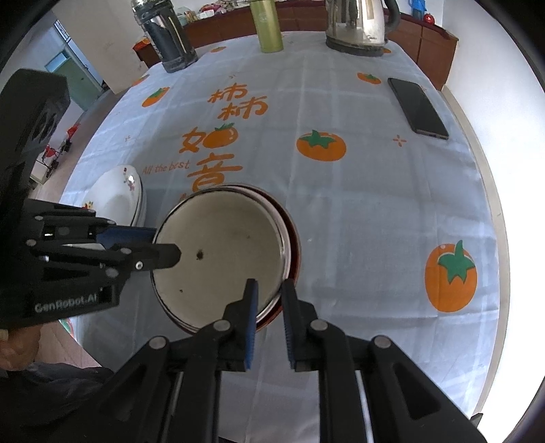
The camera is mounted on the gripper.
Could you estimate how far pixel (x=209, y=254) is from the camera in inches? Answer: 6.9 inches
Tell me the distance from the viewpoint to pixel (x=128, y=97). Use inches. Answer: 19.3 inches
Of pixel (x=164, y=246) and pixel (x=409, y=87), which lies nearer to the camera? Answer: pixel (x=164, y=246)
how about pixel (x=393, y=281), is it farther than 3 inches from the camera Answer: yes
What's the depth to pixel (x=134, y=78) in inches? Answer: 87.1 inches
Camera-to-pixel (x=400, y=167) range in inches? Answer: 8.4 inches
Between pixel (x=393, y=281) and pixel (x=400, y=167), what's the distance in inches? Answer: 5.6 inches
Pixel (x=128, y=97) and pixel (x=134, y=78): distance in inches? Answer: 126.8 inches
